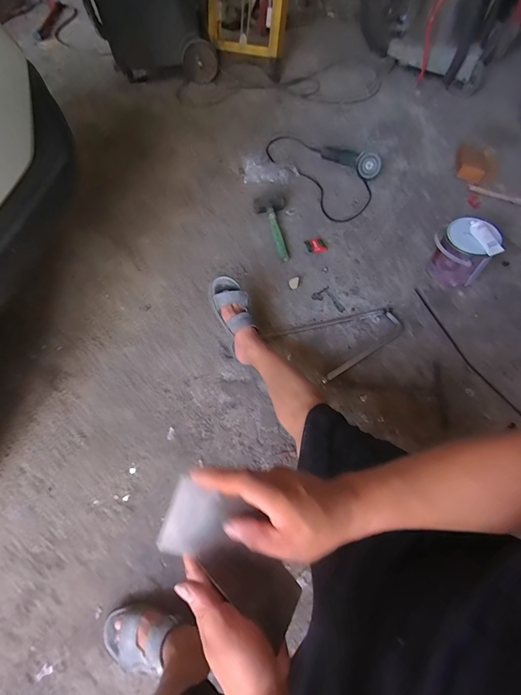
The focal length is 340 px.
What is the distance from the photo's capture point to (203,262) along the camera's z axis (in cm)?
124.4

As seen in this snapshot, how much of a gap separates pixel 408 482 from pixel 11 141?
85.5 centimetres

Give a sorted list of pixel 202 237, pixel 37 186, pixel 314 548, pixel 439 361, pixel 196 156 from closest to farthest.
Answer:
pixel 314 548 < pixel 37 186 < pixel 439 361 < pixel 202 237 < pixel 196 156

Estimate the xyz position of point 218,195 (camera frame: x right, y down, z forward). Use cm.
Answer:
(-17.7, -64.2, 145.5)

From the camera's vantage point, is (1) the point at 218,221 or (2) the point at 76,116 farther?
(2) the point at 76,116

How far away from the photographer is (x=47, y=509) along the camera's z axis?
0.84 m

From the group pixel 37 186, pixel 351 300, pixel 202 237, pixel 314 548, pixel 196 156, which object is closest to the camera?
pixel 314 548

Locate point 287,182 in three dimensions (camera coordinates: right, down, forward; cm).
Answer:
(11.2, -69.1, 144.3)

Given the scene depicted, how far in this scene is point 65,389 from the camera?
1008 millimetres

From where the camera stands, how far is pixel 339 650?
0.38 metres

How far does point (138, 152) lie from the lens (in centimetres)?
152.0

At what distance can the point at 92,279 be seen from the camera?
1200 millimetres

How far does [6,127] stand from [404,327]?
106.7cm

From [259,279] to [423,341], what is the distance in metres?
0.57

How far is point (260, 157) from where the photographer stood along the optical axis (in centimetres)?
150.4

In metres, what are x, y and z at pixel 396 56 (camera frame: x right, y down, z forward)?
(0.739, -1.579, 1.871)

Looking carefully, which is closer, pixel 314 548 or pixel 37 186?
pixel 314 548

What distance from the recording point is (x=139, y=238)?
51.59 inches

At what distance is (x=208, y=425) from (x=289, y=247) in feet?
2.34

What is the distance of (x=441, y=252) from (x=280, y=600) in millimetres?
1065

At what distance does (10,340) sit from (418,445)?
3.898 ft

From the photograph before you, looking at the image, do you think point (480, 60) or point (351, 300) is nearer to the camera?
point (351, 300)

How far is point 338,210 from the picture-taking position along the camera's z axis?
4.503 feet
